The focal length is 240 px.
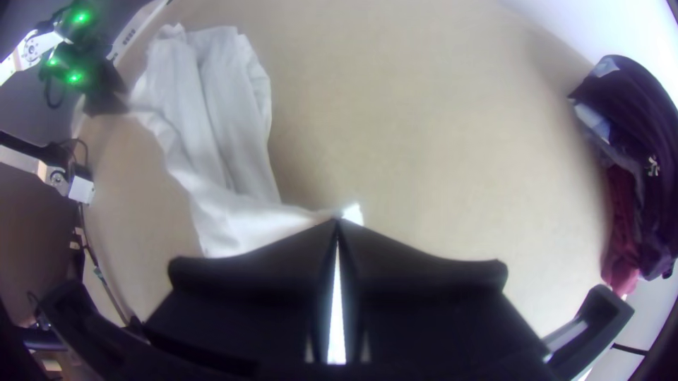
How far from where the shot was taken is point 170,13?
0.448 metres

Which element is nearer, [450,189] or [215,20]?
[450,189]

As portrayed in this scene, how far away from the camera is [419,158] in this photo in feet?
0.717

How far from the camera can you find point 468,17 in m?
0.267

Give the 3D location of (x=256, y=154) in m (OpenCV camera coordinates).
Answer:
(-0.078, -0.007, 0.219)

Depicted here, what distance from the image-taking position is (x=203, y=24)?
1.214ft

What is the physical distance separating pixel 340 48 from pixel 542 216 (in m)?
0.299

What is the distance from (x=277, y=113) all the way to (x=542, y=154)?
0.298m

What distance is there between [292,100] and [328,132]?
6.1cm

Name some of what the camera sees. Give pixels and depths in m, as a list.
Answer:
- t-shirt (219, 120): 0.237 m

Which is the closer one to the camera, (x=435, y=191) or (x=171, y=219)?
(x=435, y=191)

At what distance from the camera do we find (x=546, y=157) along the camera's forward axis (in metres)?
0.192

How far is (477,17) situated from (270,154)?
1.121 feet

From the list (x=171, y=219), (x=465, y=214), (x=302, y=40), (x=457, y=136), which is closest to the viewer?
(x=465, y=214)

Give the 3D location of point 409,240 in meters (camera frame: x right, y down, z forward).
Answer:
(0.060, 0.069, 0.198)

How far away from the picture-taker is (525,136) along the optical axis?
0.669ft

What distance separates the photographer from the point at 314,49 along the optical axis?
284mm

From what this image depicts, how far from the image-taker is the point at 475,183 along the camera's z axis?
0.660 feet
